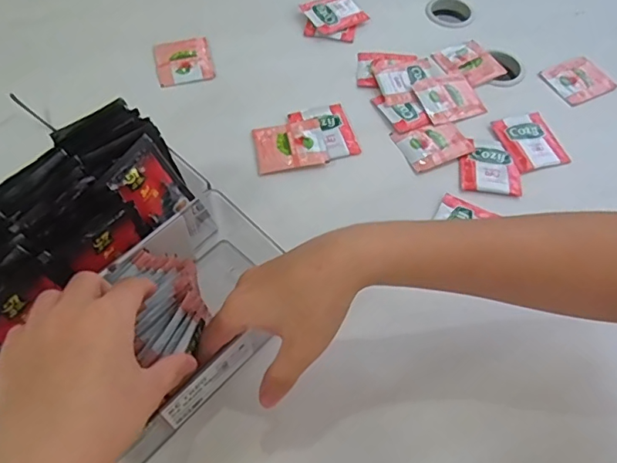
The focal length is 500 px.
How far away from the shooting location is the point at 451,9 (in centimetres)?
71.1

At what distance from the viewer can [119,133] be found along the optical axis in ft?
1.427

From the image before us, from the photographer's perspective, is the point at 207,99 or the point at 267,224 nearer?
the point at 267,224

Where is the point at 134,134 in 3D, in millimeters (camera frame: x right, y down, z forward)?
(-148, -82, 435)

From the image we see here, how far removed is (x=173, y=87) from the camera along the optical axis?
1.987ft

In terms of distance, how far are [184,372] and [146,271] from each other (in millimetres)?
94

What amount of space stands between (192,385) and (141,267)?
98 millimetres

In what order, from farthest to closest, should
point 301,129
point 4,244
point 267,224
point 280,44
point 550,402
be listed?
point 280,44 → point 301,129 → point 267,224 → point 550,402 → point 4,244

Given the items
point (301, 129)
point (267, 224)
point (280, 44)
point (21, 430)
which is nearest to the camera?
point (21, 430)

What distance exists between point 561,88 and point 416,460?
0.480m

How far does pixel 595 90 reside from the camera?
23.96 inches

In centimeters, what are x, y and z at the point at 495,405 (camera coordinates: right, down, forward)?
(15.6, 14.5, 41.2)

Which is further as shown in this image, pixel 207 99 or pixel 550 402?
pixel 207 99

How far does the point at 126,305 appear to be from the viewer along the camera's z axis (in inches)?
11.99

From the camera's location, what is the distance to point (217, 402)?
40.8 centimetres

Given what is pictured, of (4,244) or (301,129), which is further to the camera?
(301,129)

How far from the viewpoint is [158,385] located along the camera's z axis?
303mm

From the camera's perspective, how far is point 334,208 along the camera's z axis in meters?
0.512

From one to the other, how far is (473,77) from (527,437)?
435 mm

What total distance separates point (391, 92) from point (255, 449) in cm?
41.4

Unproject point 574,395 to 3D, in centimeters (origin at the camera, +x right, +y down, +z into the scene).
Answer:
(22.1, 13.6, 40.8)

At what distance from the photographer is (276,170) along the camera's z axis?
537mm

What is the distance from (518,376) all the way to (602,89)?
40.1 centimetres
